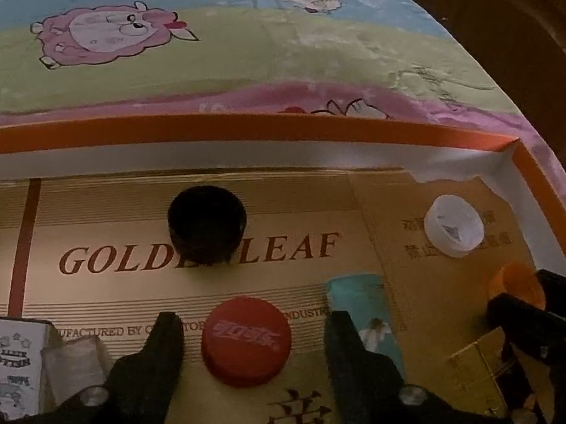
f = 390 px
Should a rope on the small white printed box located at (19, 361) be pulled rightwards to centre it in the frame? Format: JSON
Answer:
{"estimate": "yes"}
If objects in the photo were listed from top to bottom, which of the white cap located at (454, 224) or the red Coca-Cola cap located at (247, 341) would come earlier? Format: JSON
Answer:
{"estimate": "the white cap"}
